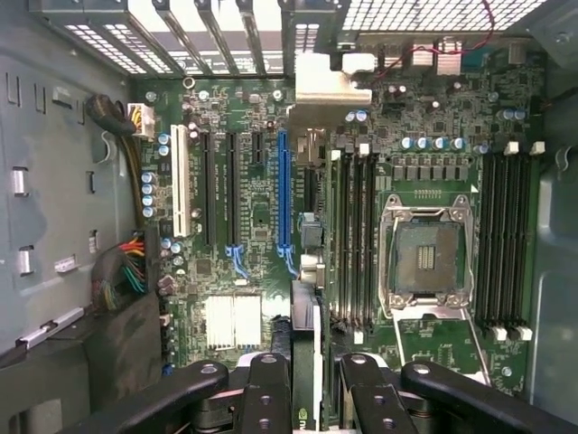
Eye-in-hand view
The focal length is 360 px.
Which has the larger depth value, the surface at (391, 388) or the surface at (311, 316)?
The surface at (311, 316).
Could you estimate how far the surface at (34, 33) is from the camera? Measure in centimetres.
17.8 centimeters.
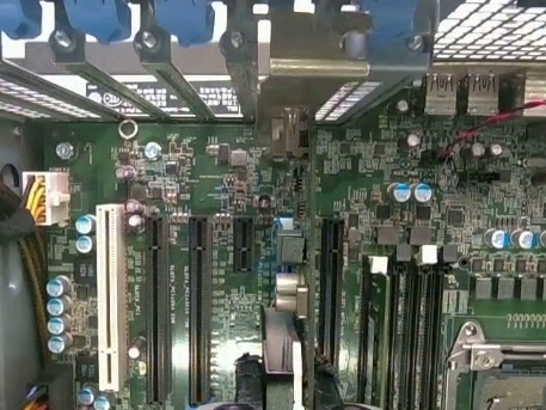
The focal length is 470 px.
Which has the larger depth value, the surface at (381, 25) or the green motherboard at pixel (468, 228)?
The green motherboard at pixel (468, 228).
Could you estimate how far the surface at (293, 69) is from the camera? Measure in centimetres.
11.2 centimeters.
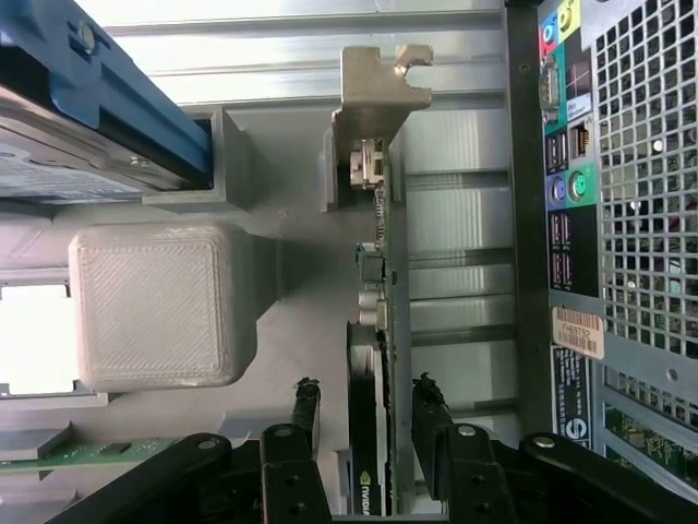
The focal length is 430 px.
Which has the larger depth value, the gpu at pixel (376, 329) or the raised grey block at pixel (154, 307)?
The gpu.
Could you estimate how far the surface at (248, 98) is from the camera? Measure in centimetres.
21.2 centimeters.
